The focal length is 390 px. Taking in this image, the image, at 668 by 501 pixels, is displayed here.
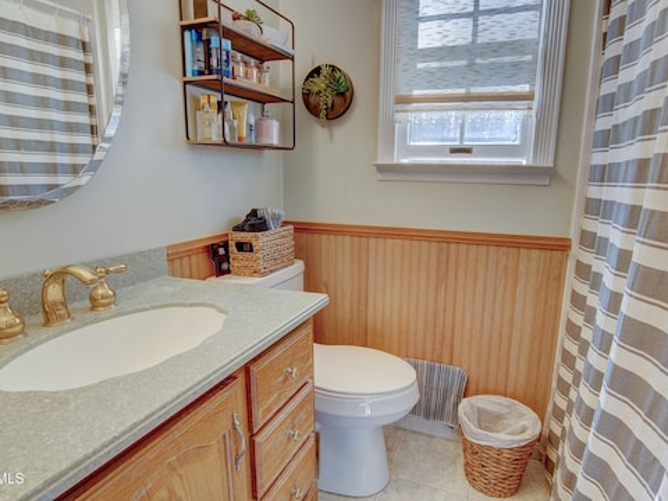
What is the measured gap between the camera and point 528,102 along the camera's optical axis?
1.52 m

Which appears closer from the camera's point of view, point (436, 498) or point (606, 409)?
point (606, 409)

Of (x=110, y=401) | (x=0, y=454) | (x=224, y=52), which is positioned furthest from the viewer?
(x=224, y=52)

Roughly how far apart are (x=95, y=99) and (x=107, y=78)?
7 cm

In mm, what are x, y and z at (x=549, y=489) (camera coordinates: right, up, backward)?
(865, -957, -1535)

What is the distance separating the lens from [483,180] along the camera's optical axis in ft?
5.28

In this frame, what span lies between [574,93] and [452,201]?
0.60 meters

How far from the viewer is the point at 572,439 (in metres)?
1.14

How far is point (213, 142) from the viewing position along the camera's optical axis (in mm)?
1396

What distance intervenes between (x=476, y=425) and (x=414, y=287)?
648mm

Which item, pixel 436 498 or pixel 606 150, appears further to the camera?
pixel 436 498

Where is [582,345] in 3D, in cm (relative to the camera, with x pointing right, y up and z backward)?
(83, -32, -126)

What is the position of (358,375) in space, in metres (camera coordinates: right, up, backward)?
(0.10, -0.48, -1.52)

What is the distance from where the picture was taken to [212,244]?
1543 millimetres

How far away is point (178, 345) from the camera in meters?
1.04

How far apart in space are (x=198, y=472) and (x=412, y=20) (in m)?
1.75

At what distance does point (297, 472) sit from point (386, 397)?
418 mm

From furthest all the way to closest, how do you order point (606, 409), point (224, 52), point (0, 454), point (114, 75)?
point (224, 52)
point (114, 75)
point (606, 409)
point (0, 454)

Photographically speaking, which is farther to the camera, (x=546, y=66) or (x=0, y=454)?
(x=546, y=66)

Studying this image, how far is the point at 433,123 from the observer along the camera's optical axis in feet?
5.52

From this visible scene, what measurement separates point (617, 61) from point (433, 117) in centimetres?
67

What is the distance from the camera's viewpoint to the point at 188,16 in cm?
133

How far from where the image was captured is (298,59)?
185cm
